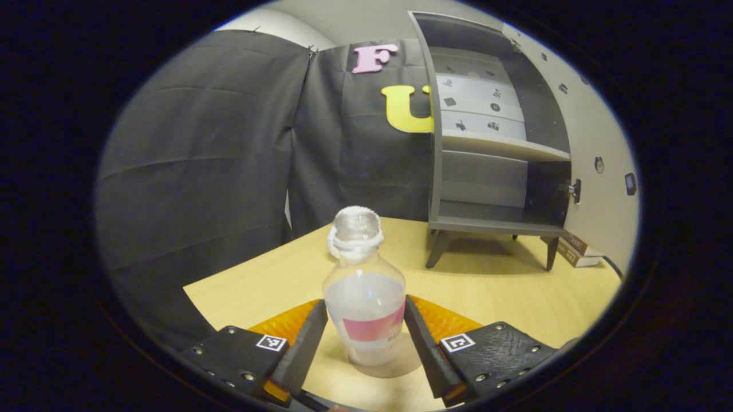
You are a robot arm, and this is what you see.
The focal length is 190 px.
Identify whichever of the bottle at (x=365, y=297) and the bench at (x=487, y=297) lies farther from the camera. the bench
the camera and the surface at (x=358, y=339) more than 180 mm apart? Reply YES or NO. NO
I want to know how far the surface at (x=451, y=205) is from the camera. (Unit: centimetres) 50.3 cm
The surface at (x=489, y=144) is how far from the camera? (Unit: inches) 12.4 in
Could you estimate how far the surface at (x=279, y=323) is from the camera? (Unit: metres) 0.090 m
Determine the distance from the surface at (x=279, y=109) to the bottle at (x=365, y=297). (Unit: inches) 45.4 in
